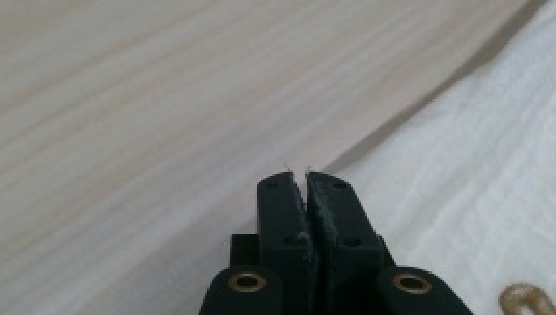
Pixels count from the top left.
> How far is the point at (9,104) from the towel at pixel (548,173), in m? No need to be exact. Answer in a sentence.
Measured point to point, the point at (9,104) and the towel at pixel (548,173) are 0.20m apart.
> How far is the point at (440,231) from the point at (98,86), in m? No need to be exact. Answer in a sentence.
Measured point to point, the point at (440,231) and the point at (98,86) are 0.14m apart.
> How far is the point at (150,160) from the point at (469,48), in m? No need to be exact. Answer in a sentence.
Measured point to point, the point at (150,160) and the point at (469,48) are 0.14m apart.
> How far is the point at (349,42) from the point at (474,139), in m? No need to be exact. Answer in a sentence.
Measured point to point, the point at (349,42) and the point at (474,139) are 0.06m apart.
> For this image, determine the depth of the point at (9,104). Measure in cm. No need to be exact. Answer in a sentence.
The z-distance from the camera to the point at (9,104) is 16cm.
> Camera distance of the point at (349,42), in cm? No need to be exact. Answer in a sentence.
From the viewpoint of this photo, the point at (349,42) is 19cm away.
